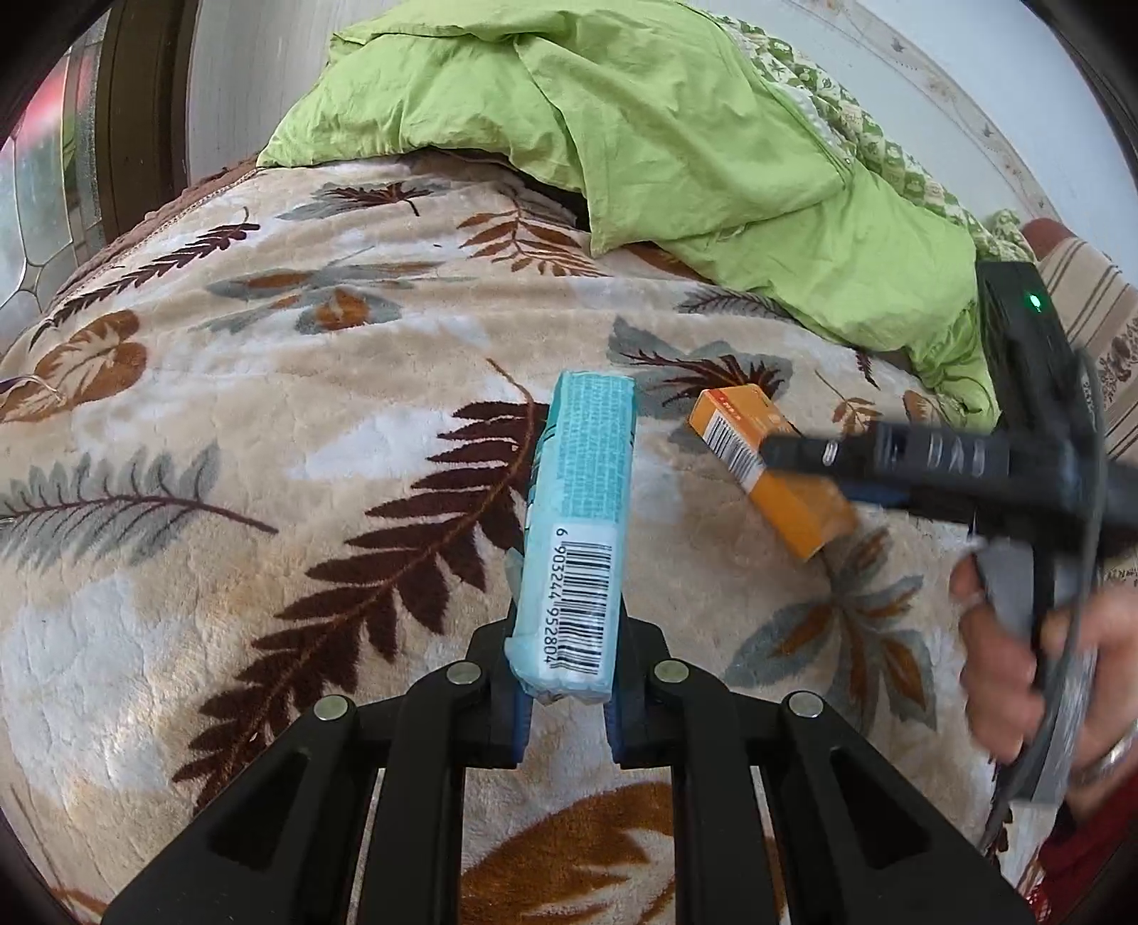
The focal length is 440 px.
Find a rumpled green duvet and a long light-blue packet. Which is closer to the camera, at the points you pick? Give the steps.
Rumpled green duvet: pixel (640, 121), depth ~ 28.7 cm
Long light-blue packet: pixel (580, 527), depth ~ 8.6 cm
Depths: 8.6 < 28.7
Closer: long light-blue packet
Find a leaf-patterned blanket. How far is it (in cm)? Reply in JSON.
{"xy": [213, 455], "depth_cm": 13.7}
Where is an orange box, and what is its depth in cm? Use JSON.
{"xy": [740, 434], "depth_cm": 21.1}
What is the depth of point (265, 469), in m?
0.143
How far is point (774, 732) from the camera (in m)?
0.063
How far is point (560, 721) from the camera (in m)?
0.123
